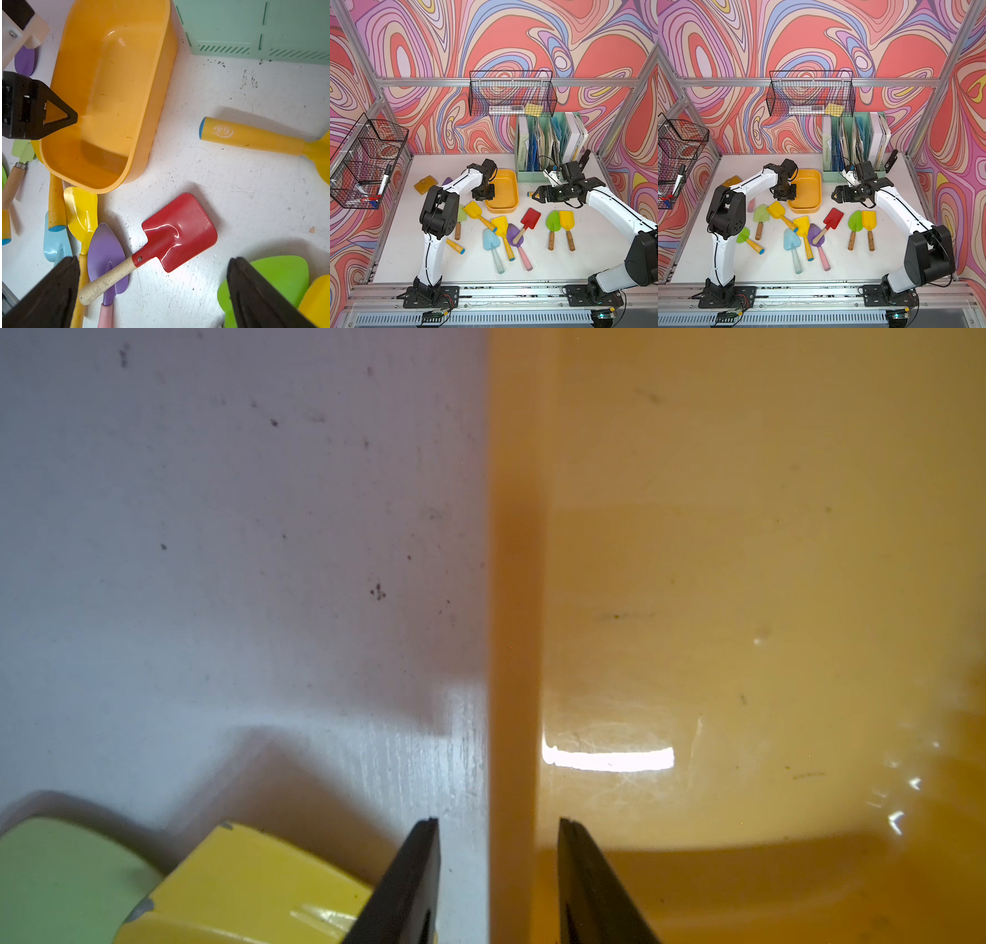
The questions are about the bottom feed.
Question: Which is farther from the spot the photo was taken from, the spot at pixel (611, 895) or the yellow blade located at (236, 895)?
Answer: yellow blade located at (236, 895)

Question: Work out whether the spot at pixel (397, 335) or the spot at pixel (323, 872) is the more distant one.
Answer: spot at pixel (323, 872)

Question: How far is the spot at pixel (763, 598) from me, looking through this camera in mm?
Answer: 102

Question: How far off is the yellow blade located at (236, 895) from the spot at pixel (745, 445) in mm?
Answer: 184

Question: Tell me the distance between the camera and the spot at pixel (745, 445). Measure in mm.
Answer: 90

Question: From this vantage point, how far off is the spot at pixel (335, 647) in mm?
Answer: 105

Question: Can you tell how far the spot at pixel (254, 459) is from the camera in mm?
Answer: 88

